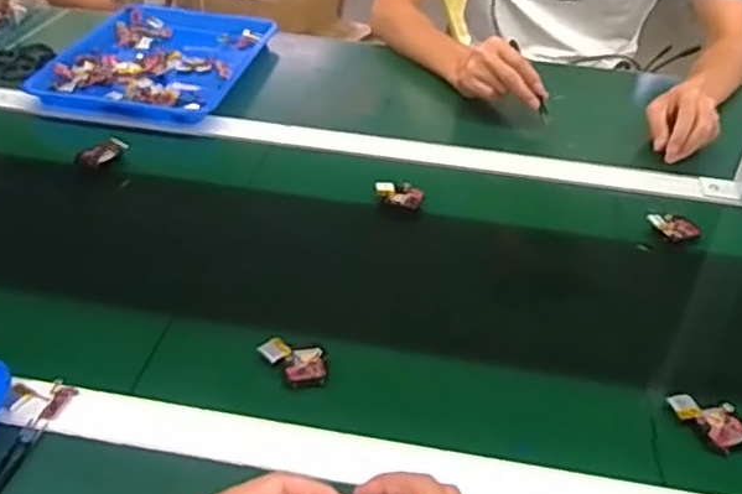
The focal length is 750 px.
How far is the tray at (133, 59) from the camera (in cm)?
106.0
